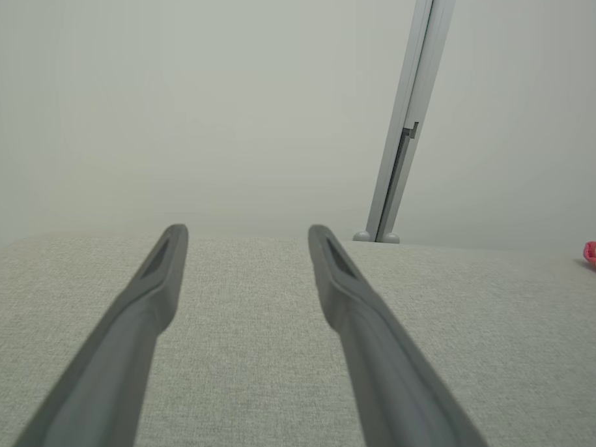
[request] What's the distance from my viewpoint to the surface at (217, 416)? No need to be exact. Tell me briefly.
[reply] Roughly 0.21 meters.
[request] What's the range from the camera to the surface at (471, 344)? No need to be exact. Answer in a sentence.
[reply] It's about 0.30 meters away.
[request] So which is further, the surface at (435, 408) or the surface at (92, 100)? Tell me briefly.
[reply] The surface at (92, 100).
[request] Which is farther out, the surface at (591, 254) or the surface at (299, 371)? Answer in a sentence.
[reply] The surface at (591, 254), it's more distant.
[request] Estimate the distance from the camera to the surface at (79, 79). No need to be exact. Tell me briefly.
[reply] About 0.59 meters.
